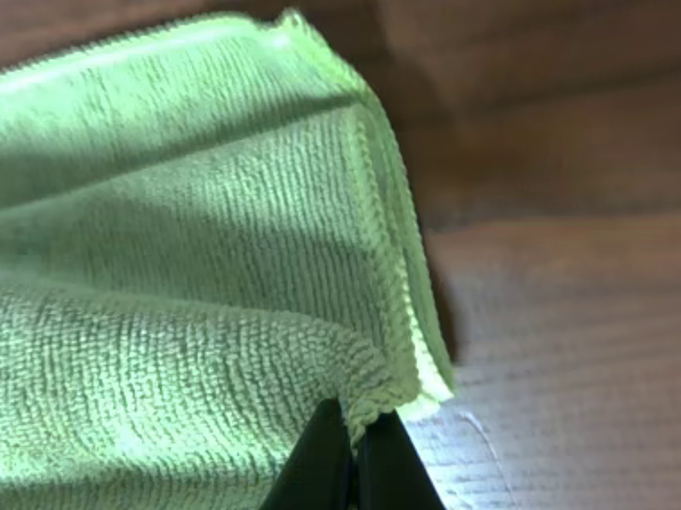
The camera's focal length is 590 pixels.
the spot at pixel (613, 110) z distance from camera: 13.0 centimeters
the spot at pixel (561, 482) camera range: 14.7 centimeters
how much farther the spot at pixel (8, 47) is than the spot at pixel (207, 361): 3.1 centimeters
